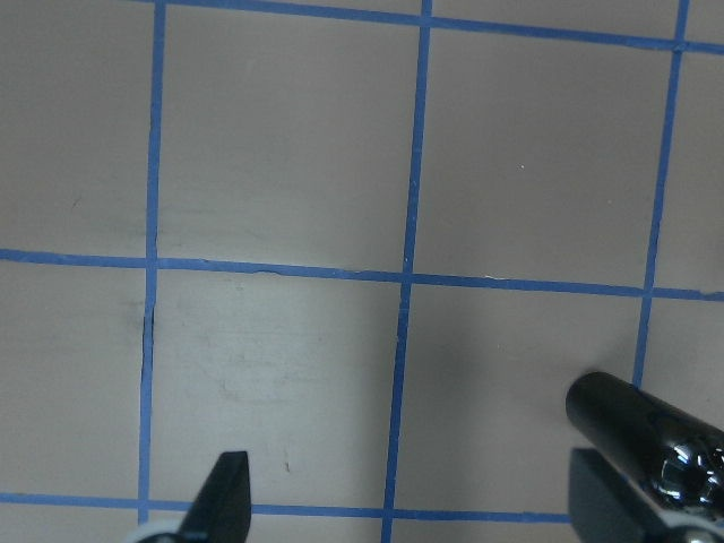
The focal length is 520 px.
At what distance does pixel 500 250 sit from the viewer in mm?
508

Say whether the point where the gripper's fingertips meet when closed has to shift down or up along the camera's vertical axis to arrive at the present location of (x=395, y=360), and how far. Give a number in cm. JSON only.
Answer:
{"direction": "down", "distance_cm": 3.0}

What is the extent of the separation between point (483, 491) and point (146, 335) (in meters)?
0.367

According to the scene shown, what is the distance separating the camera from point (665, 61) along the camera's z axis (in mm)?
499

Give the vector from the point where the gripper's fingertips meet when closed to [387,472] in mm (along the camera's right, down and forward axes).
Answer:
(9, 143, 362)

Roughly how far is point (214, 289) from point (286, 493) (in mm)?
216

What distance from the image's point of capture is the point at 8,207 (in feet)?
1.575

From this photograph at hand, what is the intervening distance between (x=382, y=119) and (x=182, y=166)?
0.191 m

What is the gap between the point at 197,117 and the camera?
0.482 meters

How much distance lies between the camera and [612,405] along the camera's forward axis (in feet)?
1.480

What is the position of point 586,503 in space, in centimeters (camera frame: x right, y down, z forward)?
(5.6, 6.0, 13.4)

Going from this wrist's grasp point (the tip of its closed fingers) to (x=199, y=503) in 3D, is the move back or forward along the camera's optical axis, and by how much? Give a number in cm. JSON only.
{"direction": "back", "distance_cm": 4.3}

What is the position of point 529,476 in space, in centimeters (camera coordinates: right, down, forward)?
(16.6, 21.0, 53.2)

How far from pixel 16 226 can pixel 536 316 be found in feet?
1.641

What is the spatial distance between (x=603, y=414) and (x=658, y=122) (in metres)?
0.283

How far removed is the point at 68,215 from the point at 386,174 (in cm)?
29.8

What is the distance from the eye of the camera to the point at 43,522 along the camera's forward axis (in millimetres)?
509

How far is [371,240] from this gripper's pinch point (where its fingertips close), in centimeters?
35.1

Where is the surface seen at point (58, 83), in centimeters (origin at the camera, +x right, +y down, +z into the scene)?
(-28.0, -17.0, 47.3)

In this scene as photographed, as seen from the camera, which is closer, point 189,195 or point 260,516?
point 189,195

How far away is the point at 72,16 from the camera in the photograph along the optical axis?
46.8 centimetres

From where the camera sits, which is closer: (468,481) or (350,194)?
(350,194)

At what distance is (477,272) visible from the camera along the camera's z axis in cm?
50.9

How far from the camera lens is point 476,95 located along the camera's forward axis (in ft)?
1.618
